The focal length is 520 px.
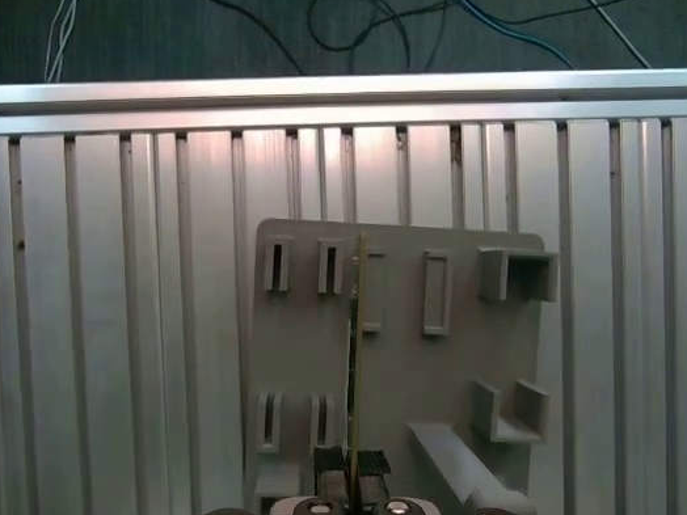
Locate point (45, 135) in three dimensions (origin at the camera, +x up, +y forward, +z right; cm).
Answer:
(8.8, 36.1, -21.4)

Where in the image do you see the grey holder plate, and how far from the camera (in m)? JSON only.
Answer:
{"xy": [447, 383], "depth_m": 0.376}

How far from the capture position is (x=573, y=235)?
0.393 metres

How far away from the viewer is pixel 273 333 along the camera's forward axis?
0.366 m

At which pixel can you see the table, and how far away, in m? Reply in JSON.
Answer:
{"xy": [93, 345], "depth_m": 0.361}

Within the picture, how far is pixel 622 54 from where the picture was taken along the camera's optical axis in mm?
1284

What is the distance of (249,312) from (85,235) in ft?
0.425

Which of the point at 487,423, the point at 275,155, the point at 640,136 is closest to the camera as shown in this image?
the point at 487,423

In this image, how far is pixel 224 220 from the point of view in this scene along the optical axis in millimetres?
371

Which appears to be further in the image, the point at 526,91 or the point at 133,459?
the point at 526,91

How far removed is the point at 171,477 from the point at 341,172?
254 mm

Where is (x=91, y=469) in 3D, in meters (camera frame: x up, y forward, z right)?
(-0.154, 0.360, -0.183)

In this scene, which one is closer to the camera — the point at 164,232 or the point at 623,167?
the point at 164,232

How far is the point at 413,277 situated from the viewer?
1.221 feet

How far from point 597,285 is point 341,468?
317 mm

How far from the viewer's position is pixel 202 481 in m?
0.367

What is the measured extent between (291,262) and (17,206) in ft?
0.667

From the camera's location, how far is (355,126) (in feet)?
1.255

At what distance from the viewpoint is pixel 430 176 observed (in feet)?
1.261
